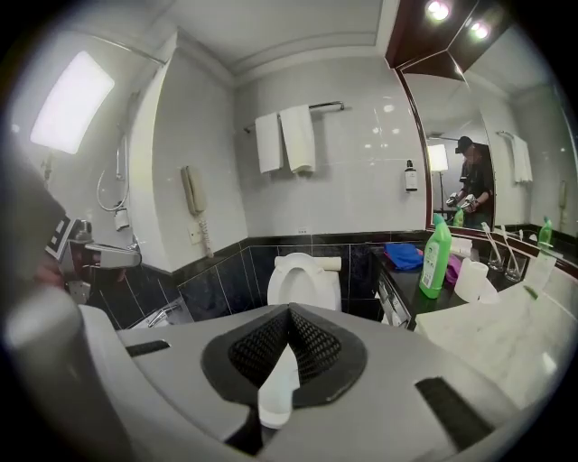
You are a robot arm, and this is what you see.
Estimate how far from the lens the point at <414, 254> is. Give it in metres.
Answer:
0.473 metres
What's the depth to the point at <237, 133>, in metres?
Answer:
0.814 metres
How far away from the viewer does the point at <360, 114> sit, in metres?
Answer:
0.589 metres
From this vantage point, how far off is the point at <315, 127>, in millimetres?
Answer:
680 millimetres
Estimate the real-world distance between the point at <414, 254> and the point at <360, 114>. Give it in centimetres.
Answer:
80.0 centimetres
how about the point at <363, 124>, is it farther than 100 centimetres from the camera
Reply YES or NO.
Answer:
NO
